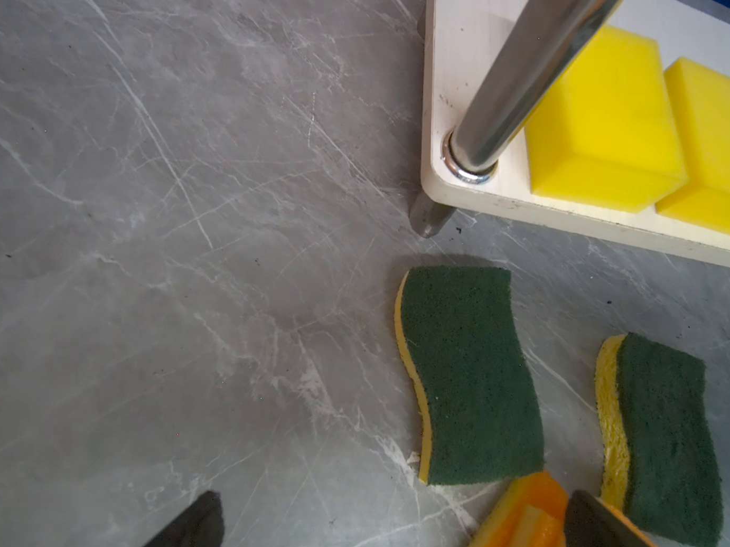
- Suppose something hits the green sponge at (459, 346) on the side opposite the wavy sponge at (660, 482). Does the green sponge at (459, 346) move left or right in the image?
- Right
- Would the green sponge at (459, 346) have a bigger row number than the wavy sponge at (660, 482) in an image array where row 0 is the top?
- No
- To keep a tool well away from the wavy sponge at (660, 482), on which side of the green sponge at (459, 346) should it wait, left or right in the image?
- Left
